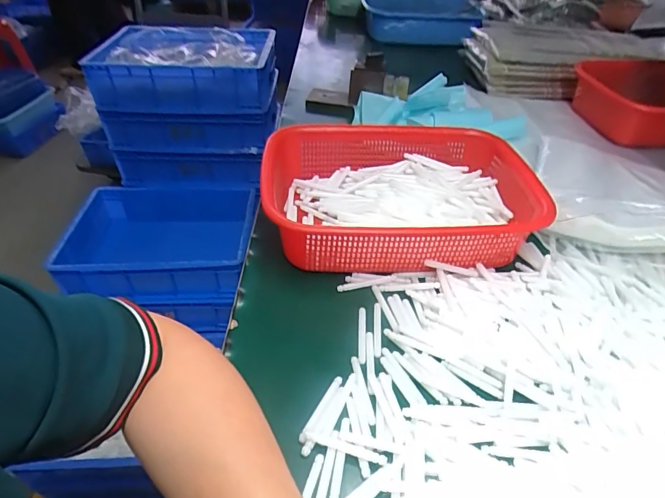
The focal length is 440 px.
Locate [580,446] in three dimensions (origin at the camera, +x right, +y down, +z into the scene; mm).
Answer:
(170, 135, 298)

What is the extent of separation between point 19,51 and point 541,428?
2831 mm

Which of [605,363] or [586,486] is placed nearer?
[586,486]

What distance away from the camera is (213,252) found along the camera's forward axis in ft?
3.79

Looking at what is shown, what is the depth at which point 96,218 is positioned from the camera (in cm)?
112.5

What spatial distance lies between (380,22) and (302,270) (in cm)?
74.6

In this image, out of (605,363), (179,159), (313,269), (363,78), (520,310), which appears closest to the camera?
(605,363)

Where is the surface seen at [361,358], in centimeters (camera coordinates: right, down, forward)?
(2.5, 9.2, 36.5)

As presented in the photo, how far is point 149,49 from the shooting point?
1.15m

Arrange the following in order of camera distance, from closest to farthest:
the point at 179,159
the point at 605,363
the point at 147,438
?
the point at 147,438 → the point at 605,363 → the point at 179,159

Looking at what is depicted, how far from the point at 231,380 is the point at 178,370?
3.5 cm

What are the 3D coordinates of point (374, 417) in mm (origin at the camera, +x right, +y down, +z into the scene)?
(32, 127, 328)

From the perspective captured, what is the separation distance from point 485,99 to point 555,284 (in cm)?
48.8

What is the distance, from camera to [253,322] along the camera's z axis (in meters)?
0.40

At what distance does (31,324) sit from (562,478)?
0.33 meters

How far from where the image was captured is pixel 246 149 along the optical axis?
107.7 centimetres

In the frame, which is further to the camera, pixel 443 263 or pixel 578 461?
pixel 443 263

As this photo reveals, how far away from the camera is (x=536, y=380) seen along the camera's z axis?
13.72 inches

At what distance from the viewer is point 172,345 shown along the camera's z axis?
0.990 feet

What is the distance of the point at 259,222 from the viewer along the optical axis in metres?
0.49

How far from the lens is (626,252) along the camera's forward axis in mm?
462

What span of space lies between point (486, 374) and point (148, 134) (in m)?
0.97

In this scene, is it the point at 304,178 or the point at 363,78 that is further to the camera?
the point at 363,78
